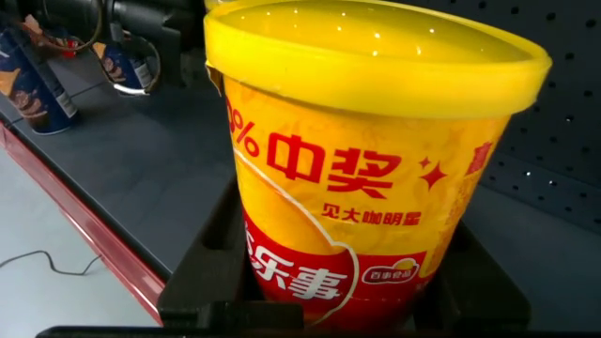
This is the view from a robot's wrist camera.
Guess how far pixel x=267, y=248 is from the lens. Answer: 2.8 in
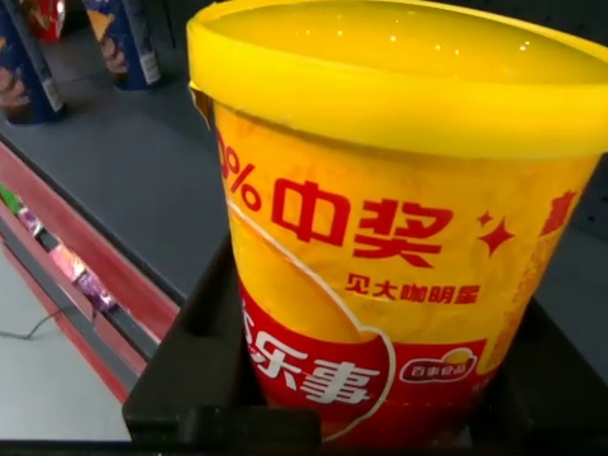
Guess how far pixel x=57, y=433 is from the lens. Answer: 43.9 in
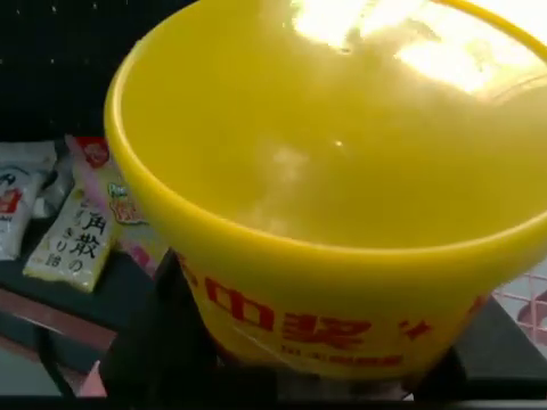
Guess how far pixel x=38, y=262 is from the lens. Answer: 20.5 in
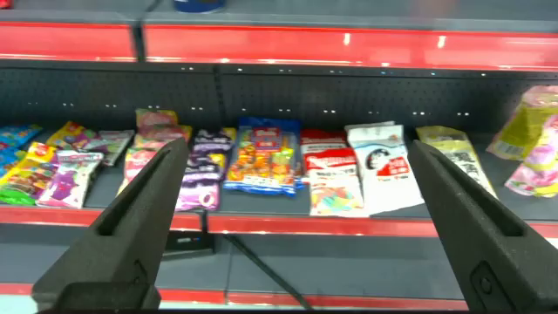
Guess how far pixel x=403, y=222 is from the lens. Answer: 24.4 in
